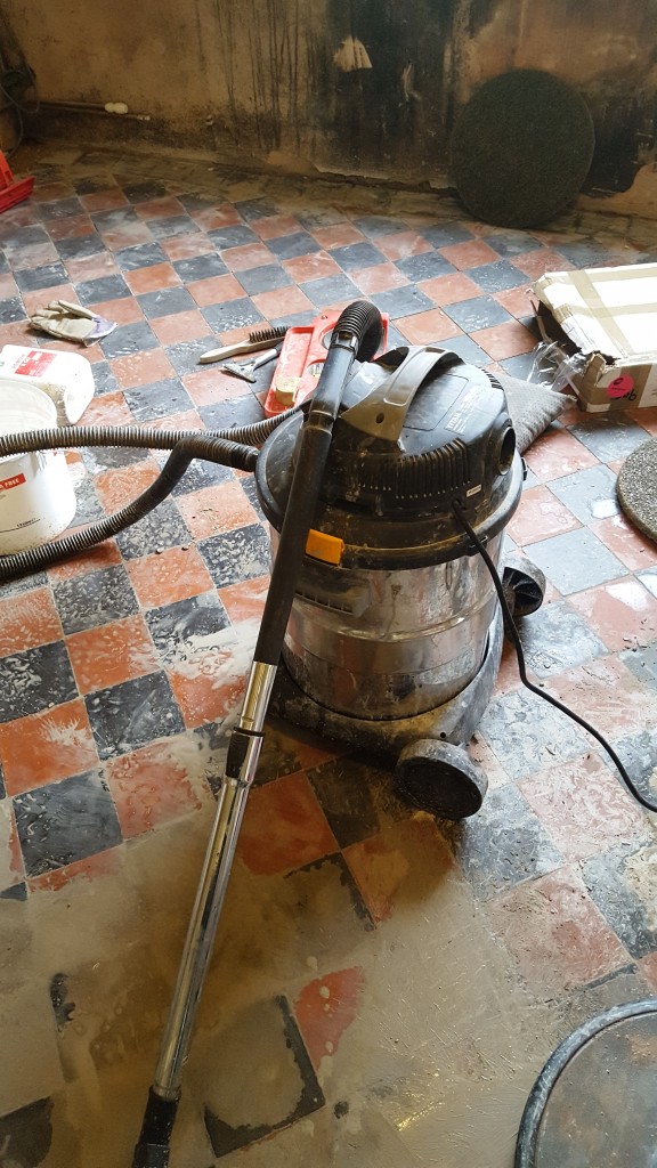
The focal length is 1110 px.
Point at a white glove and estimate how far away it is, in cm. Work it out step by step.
Location: (72, 323)
Edges: (31, 317), (112, 330)
Size in pixels = sqrt((112 - 31)**2 + (330 - 317)**2) = 82 px
Actual size ~ 18.5 cm
Depth = focal length * actual size / size in pixels = 1110 * 18.5 / 82 = 250.4 cm
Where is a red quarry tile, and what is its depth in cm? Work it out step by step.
Location: (556, 933)
Edges: (504, 893), (608, 973)
Size in pixels = sqrt((608 - 504)**2 + (973 - 893)**2) = 131 px
Actual size ~ 17.9 cm
Depth = focal length * actual size / size in pixels = 1110 * 17.9 / 131 = 151.7 cm
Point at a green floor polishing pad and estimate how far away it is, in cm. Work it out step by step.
Location: (521, 148)
Edges: (491, 222), (551, 75)
Size in pixels = sqrt((551 - 491)**2 + (222 - 75)**2) = 159 px
Actual size ~ 39.0 cm
Depth = focal length * actual size / size in pixels = 1110 * 39.0 / 159 = 272.3 cm
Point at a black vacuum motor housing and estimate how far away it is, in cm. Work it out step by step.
Location: (408, 464)
Edges: (268, 516), (511, 424)
Size in pixels = sqrt((511 - 268)**2 + (516 - 424)**2) = 260 px
Actual size ~ 33.1 cm
Depth = focal length * actual size / size in pixels = 1110 * 33.1 / 260 = 141.3 cm
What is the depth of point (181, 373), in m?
2.35
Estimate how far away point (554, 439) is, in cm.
218.2
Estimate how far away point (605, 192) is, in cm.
277.2
